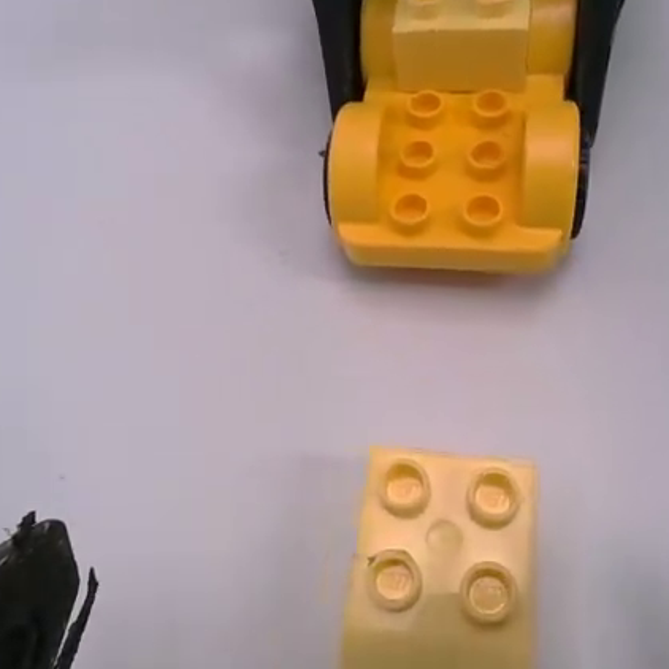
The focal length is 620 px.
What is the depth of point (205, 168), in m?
0.187
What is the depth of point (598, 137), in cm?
17.5
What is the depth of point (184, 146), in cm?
19.3
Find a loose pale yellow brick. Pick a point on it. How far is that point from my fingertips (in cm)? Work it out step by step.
Where the fingertips would meet: pixel (373, 555), depth ~ 9.5 cm
Loose pale yellow brick: pixel (439, 612), depth ~ 10.5 cm
Forward = object depth - fingertip depth = 10.5 - 9.5 = 1.0 cm
Right of the fingertips ~ 1.1 cm
Down from the fingertips ~ 1.3 cm
Distance = sqrt(forward**2 + right**2 + down**2) = sqrt(1.0**2 + 1.1**2 + 1.3**2) = 2.0 cm
